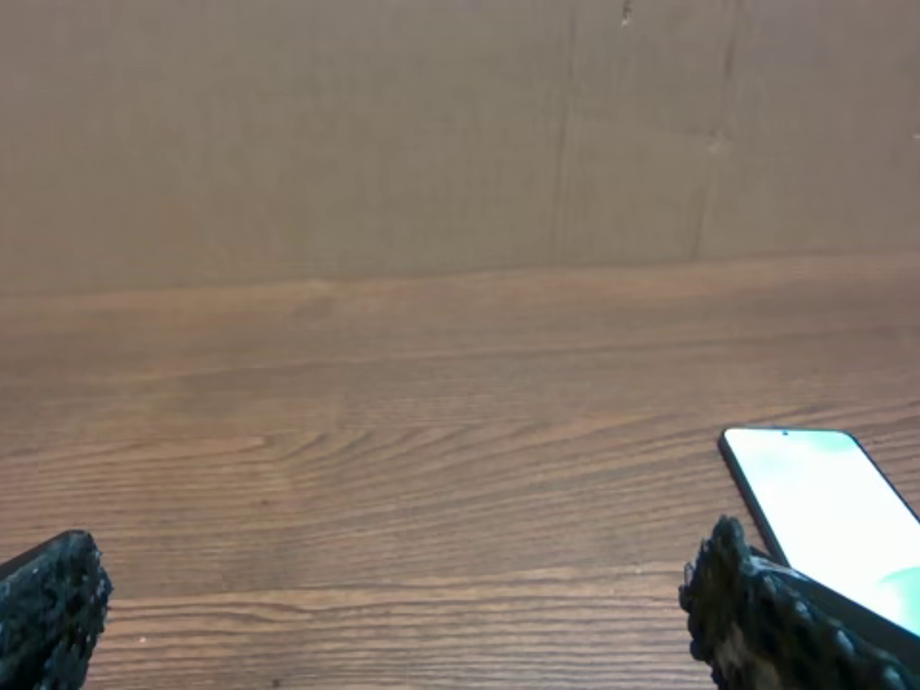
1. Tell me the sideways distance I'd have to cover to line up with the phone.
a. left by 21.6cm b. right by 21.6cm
b
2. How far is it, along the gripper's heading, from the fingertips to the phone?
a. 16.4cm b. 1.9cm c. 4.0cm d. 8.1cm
a
